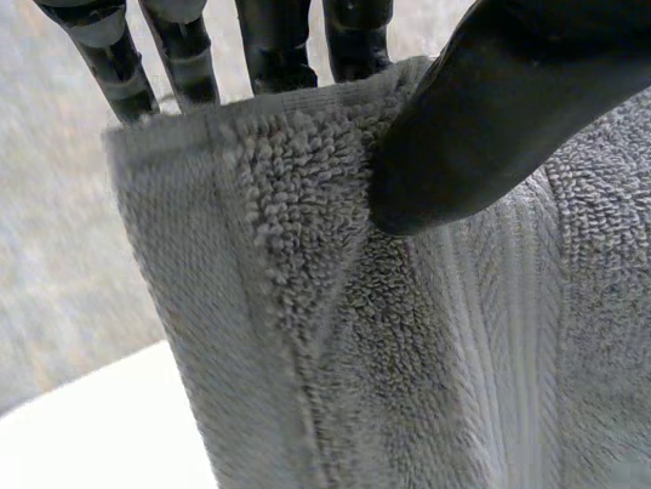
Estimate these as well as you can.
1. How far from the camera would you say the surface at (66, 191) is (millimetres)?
596 millimetres
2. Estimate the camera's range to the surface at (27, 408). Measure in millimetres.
598 millimetres
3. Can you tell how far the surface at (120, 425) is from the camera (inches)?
19.0 inches
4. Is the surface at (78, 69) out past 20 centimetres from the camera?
Yes
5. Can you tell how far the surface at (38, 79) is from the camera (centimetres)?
56.8 centimetres
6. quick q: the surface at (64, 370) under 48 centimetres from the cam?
No
